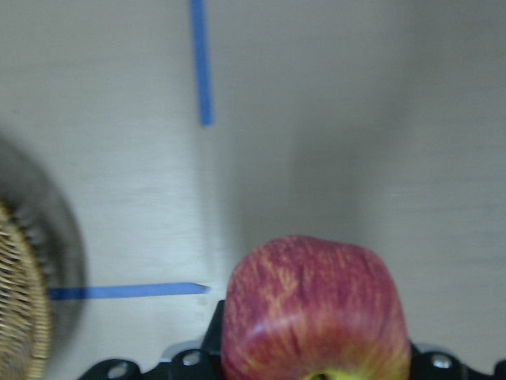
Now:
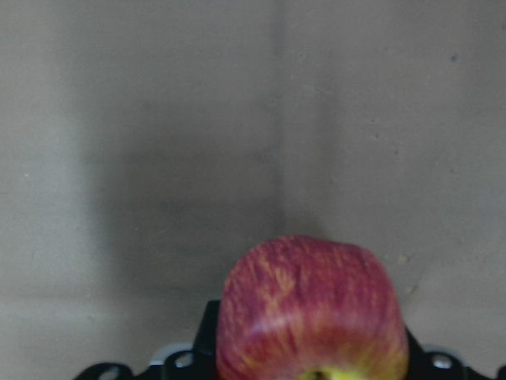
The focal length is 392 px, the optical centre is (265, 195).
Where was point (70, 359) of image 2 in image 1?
[457, 287]
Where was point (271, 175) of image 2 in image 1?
out of view
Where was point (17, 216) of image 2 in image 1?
[442, 197]
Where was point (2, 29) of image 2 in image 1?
[458, 90]
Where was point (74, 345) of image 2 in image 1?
[461, 277]
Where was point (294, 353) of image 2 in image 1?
moved
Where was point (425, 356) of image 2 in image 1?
on the gripper
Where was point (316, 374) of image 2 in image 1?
moved
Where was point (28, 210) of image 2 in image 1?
[450, 192]
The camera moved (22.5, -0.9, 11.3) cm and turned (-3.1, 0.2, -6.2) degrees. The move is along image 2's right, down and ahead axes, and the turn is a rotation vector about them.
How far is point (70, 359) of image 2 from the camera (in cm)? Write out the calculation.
Match in image 1: (457, 287)
Lens distortion: small
With the camera's turn undone = (457, 287) rotated by (3.1, -0.2, 6.2) degrees = (443, 285)
Disparity in x = 443 - 70 = 373 px
Pixels from centre = 443 - 265 = 178 px
Depth = (focal length * move right - pixels from centre * move ahead) / disparity = (392 * 22.5 - 178 * 11.3) / 373 = (8820 - 2011.4) / 373 = 6808.6 / 373 = 18.3 cm
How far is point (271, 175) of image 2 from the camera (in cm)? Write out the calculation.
Match in image 1: out of view, so can't triangulate
Depth by eye ≈ 14.8 cm
